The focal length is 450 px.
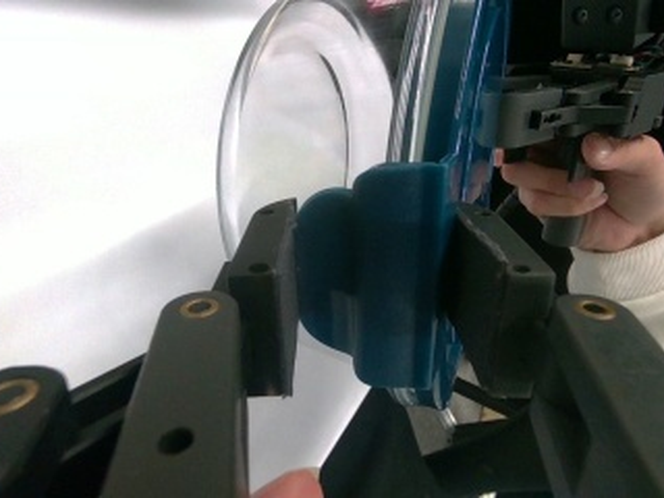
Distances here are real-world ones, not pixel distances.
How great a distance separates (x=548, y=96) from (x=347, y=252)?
14.5 cm

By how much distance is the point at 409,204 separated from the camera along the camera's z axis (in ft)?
0.31

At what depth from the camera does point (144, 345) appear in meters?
0.19

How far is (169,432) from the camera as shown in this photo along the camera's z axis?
5.2 centimetres

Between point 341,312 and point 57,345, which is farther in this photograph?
point 57,345

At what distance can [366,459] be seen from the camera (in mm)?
341

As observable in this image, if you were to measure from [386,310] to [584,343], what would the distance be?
4.6cm

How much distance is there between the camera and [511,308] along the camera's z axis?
0.08 meters

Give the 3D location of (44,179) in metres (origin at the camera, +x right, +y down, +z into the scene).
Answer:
(-0.114, -0.028, 0.181)

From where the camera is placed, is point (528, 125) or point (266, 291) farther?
point (528, 125)

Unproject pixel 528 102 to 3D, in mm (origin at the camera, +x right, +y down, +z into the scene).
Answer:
(84, -63, 191)

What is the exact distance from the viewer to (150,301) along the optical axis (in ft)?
0.64

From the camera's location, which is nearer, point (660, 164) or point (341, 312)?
point (341, 312)

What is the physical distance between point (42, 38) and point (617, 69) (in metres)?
0.28

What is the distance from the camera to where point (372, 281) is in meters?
0.10

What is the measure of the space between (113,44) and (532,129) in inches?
8.27

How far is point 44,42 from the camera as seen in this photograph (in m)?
0.20
